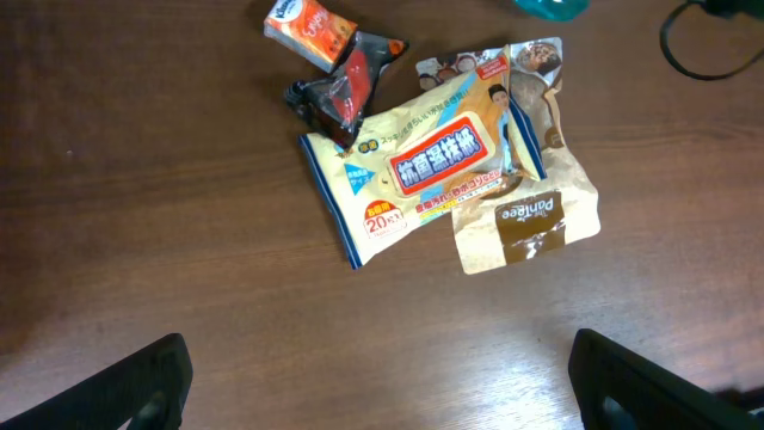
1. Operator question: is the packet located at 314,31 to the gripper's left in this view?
yes
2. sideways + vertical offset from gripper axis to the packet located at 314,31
6.3 cm to the left; 6.8 cm up
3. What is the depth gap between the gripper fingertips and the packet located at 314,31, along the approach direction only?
approx. 32.6 cm
